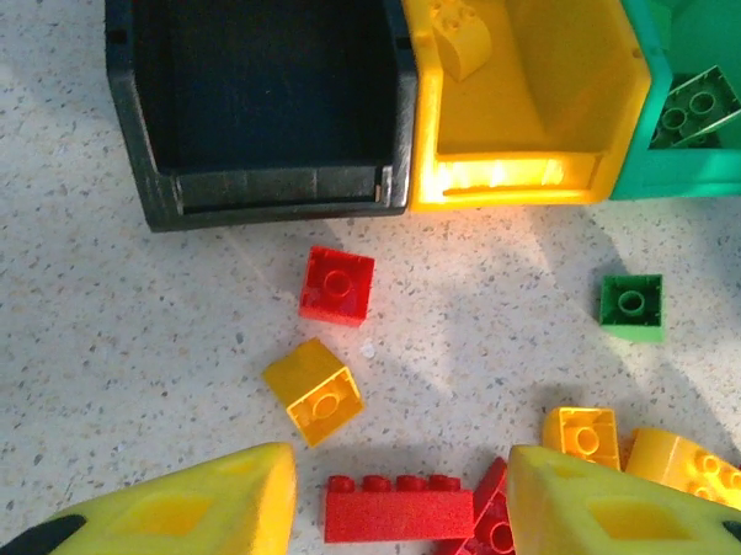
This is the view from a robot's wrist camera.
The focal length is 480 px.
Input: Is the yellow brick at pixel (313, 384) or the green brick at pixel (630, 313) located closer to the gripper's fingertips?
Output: The yellow brick.
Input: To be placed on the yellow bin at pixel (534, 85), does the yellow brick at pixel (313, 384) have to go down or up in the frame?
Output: Up.
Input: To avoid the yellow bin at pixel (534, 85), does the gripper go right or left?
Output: Left.
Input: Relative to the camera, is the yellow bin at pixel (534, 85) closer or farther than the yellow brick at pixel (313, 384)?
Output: Farther.
